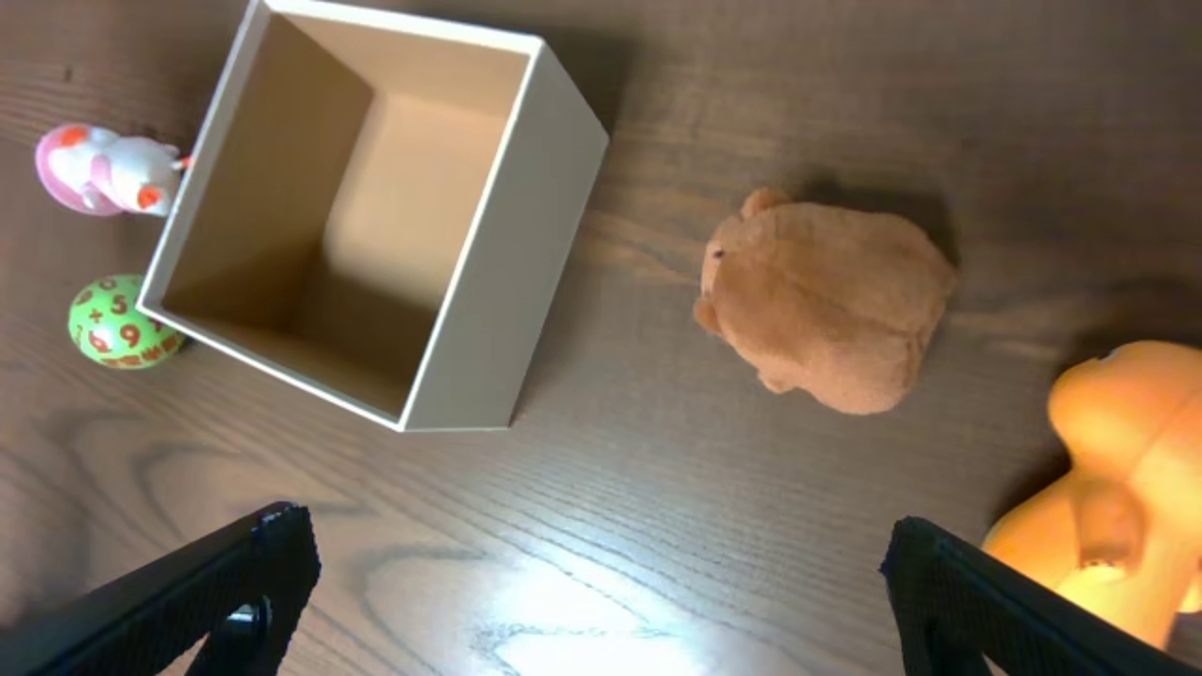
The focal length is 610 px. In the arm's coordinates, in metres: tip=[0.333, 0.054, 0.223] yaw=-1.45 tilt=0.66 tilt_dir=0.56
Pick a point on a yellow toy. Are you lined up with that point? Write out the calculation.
Yellow toy: at (1099, 537)
Going straight down, the gripper lands at: (738, 471)
Offset right in the picture ≈ 0.130 m
Offset up in the picture ≈ -0.016 m
Picture right, in the arm's axes = (cos(yaw), sin(yaw)) = (cos(-1.45), sin(-1.45)) = (0.121, -0.993)
Picture up, in the arm's axes = (-sin(yaw), cos(yaw)) = (0.993, 0.121)
Move = offset right × picture right + offset up × picture up = 0.130 × (0.121, -0.993) + (-0.016) × (0.993, 0.121) = (0.000, -0.131) m
New position = tip + move = (0.333, 0.054) + (0.000, -0.131) = (0.333, -0.077) m
Length of the move = √(0.000² + (-0.131)²) = 0.131 m
Lined up (within 0.02 m)? 0.131 ≥ 0.02, so no
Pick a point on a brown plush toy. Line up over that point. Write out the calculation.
Brown plush toy: at (829, 278)
Going straight down, the gripper lands at: (738, 471)
Offset right in the picture ≈ 0.044 m
Offset up in the picture ≈ 0.081 m
Picture right, in the arm's axes = (cos(yaw), sin(yaw)) = (cos(-1.45), sin(-1.45)) = (0.121, -0.993)
Picture up, in the arm's axes = (-sin(yaw), cos(yaw)) = (0.993, 0.121)
Move = offset right × picture right + offset up × picture up = 0.044 × (0.121, -0.993) + 0.081 × (0.993, 0.121) = (0.086, -0.034) m
New position = tip + move = (0.333, 0.054) + (0.086, -0.034) = (0.419, 0.020) m
Length of the move = √(0.086² + (-0.034)²) = 0.092 m
Lined up already (within 0.02 m)? 0.092 ≥ 0.02, so no
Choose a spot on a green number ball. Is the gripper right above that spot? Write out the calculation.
Green number ball: at (126, 340)
Going straight down, the gripper lands at: (738, 471)
Offset right in the picture ≈ -0.384 m
Offset up in the picture ≈ 0.075 m
Picture right, in the arm's axes = (cos(yaw), sin(yaw)) = (cos(-1.45), sin(-1.45)) = (0.121, -0.993)
Picture up, in the arm's axes = (-sin(yaw), cos(yaw)) = (0.993, 0.121)
Move = offset right × picture right + offset up × picture up = -0.384 × (0.121, -0.993) + 0.075 × (0.993, 0.121) = (0.028, 0.390) m
New position = tip + move = (0.333, 0.054) + (0.028, 0.390) = (0.361, 0.444) m
Length of the move = √(0.028² + 0.390²) = 0.391 m
Lined up (within 0.02 m)? 0.391 ≥ 0.02, so no
